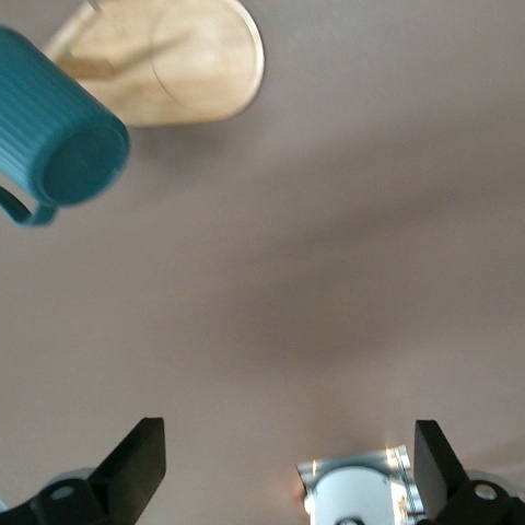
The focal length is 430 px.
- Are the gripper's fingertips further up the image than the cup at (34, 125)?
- no
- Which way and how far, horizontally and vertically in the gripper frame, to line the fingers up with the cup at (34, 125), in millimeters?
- 156 mm to the left / 138 mm up
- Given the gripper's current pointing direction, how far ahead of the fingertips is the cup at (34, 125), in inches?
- 3.7 in
